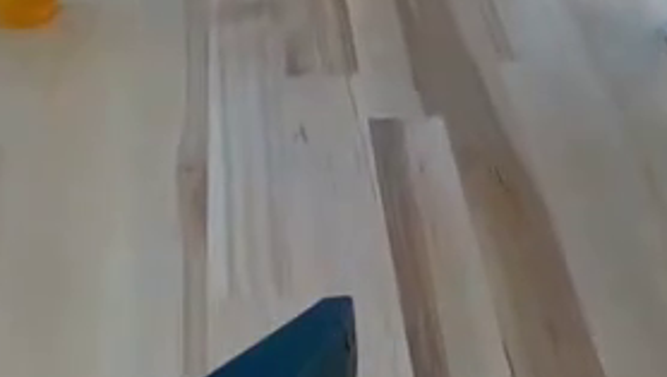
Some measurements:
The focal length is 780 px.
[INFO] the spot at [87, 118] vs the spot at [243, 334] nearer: spot at [243, 334]
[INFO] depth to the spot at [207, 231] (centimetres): 39.2
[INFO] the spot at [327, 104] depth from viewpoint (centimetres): 45.1
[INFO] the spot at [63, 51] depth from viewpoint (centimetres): 47.5
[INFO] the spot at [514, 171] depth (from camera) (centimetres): 42.0
